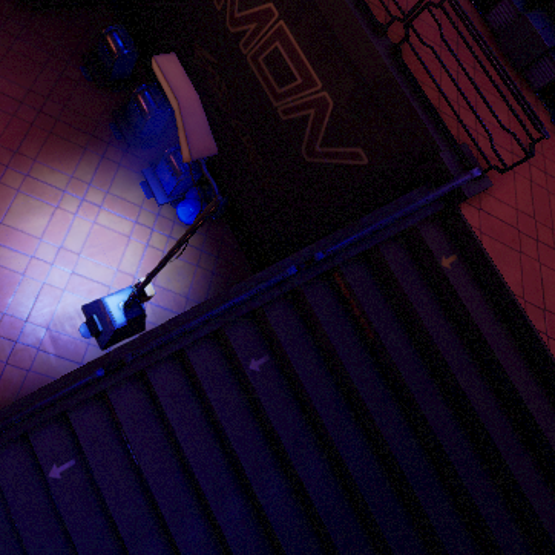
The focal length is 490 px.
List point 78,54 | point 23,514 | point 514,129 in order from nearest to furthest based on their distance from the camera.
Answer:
point 23,514
point 514,129
point 78,54

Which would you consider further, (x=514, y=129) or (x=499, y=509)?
(x=514, y=129)

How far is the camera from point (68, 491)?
25.2 ft

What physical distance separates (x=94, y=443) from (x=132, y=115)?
790 centimetres

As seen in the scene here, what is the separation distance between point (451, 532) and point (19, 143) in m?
11.2

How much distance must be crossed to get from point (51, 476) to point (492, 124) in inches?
392

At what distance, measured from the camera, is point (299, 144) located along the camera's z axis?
10.3 metres

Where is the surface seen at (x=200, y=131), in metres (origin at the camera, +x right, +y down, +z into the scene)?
(-0.96, -1.78, 5.73)

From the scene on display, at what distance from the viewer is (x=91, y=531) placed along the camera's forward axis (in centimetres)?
769

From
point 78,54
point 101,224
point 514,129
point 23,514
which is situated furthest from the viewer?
point 78,54

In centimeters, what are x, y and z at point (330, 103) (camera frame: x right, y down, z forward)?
(97, -335, 930)

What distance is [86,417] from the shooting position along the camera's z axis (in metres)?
7.80

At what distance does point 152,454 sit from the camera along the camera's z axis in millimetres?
7807

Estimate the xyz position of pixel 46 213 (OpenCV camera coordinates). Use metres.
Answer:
(-5.18, -1.44, 10.37)

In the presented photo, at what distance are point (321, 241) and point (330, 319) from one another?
4.15ft

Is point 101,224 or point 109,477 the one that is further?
point 101,224

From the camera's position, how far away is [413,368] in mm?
8137

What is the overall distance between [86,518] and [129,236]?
5914mm

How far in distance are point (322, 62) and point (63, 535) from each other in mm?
9263

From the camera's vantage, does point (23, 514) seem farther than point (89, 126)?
No

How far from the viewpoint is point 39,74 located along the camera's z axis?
11.3 meters

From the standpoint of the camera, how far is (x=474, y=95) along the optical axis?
974cm

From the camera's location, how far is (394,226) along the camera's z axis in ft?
26.7
